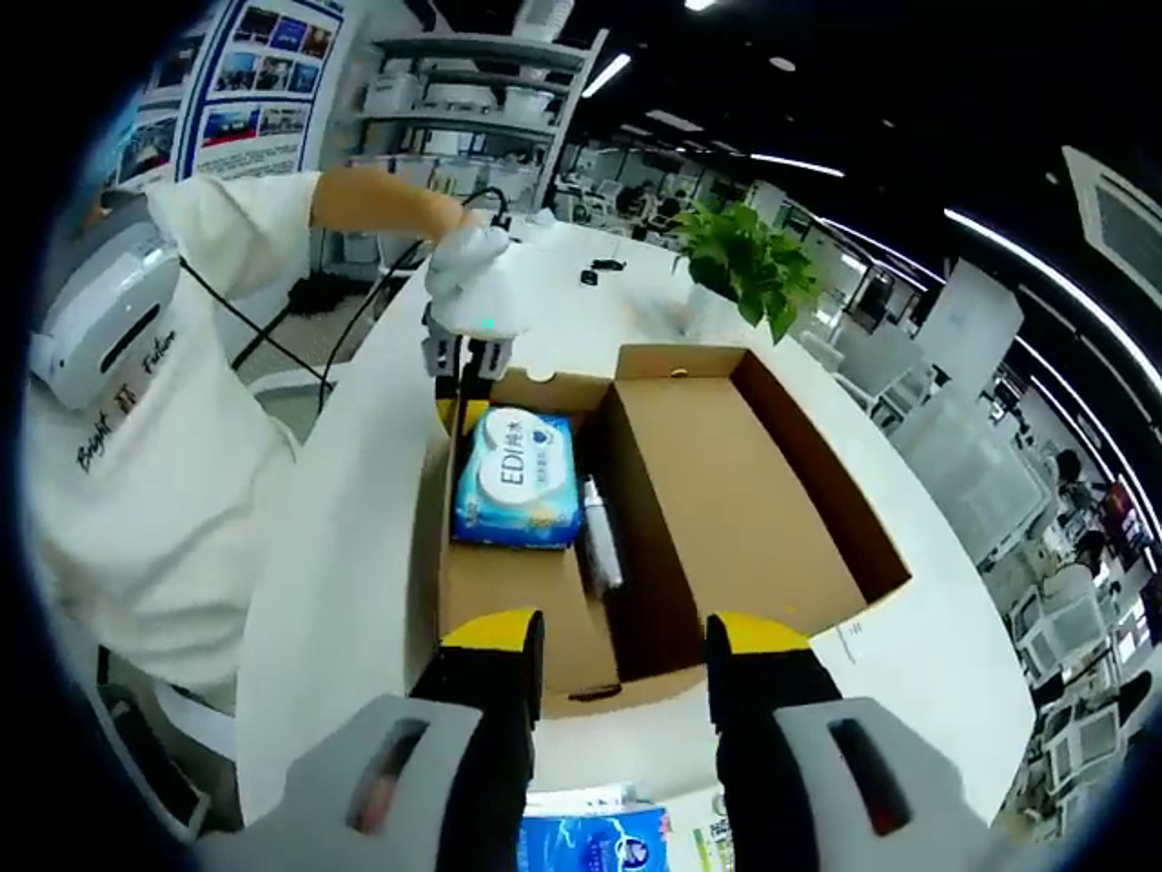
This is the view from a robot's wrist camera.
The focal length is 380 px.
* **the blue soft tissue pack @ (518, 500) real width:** 9.5 cm.
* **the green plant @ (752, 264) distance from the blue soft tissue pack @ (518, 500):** 65.0 cm.
